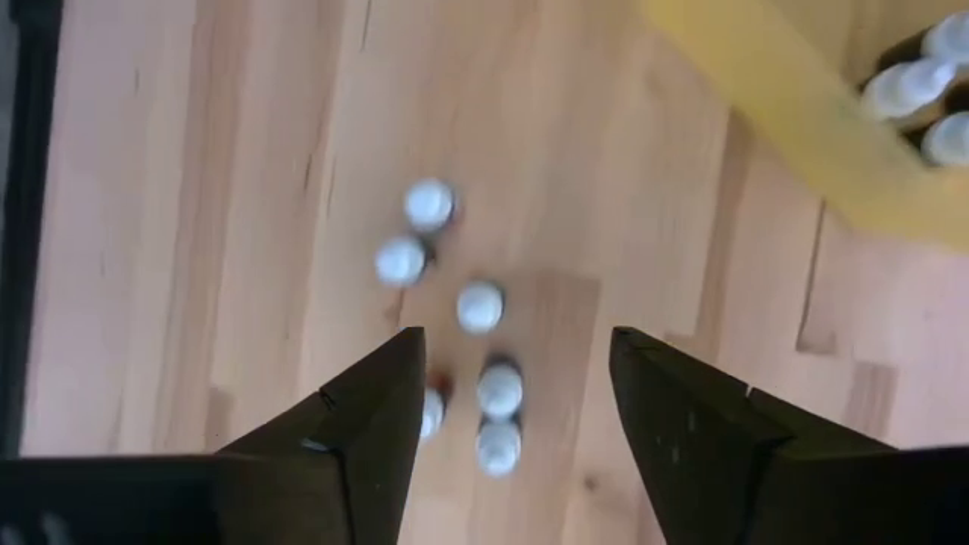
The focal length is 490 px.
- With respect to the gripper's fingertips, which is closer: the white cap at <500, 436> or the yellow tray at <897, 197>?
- the white cap
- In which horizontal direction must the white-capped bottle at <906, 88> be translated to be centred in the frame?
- left
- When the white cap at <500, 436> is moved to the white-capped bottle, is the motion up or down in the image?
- up
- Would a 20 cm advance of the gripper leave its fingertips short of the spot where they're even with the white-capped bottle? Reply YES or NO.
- NO
